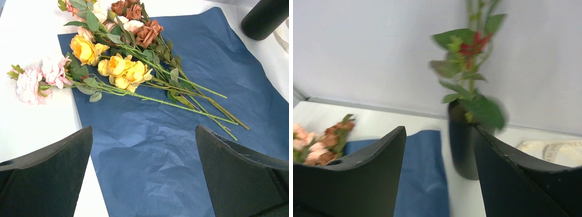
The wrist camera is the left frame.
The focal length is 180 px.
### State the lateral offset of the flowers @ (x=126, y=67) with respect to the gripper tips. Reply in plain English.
Approximately 3.8 centimeters to the left.

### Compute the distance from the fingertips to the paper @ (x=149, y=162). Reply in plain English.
It measures 23.6 centimeters.

